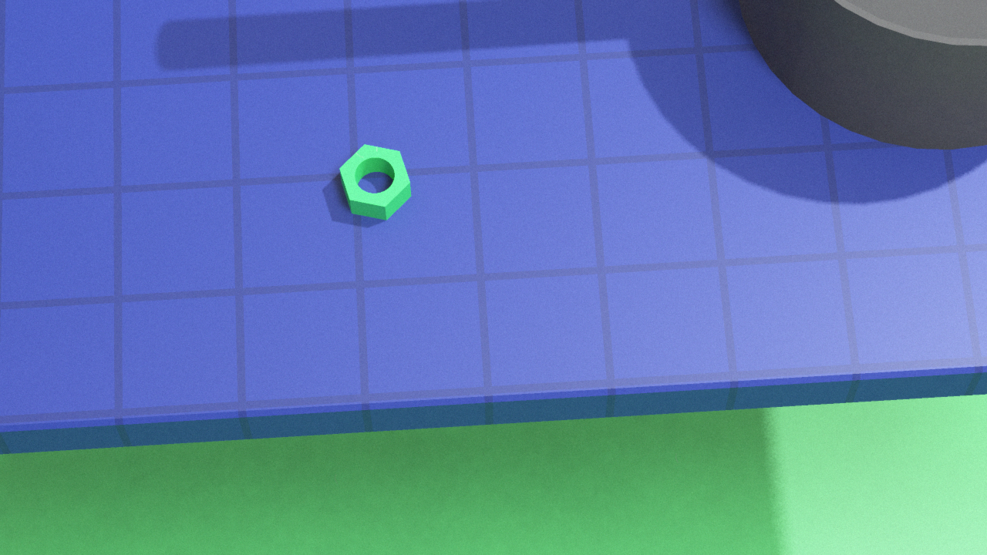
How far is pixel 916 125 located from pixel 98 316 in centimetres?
34.2

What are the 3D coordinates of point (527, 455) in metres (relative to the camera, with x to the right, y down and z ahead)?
(0.024, 0.123, 1.745)

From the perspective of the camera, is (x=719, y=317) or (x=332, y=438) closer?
(x=719, y=317)

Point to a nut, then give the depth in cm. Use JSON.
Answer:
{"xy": [370, 164], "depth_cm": 104.3}

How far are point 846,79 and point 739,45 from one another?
6.8cm

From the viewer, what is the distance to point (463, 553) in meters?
1.718

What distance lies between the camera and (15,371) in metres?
1.016

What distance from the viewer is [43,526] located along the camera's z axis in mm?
1727

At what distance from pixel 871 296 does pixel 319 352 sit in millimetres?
225

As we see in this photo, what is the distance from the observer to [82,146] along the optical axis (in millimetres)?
1055

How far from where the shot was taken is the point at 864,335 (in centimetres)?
102.0

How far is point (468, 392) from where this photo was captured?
1.011m

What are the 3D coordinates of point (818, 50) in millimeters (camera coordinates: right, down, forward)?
(130, -91, 1015)

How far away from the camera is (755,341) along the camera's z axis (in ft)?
3.343

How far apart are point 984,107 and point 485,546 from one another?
0.774 meters

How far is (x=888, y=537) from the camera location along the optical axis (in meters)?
1.720

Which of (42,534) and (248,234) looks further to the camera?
(42,534)

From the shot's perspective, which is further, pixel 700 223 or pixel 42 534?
pixel 42 534
